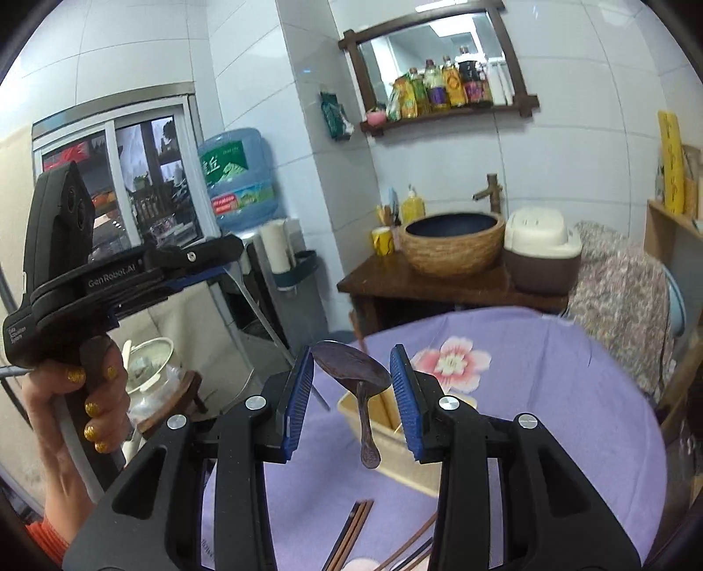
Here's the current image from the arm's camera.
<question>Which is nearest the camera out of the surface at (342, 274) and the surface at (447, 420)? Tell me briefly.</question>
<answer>The surface at (447, 420) is the nearer one.</answer>
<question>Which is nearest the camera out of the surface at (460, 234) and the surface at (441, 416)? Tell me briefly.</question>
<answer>The surface at (441, 416) is the nearer one.</answer>
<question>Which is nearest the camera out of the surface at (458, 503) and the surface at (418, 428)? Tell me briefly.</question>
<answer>The surface at (458, 503) is the nearer one.</answer>
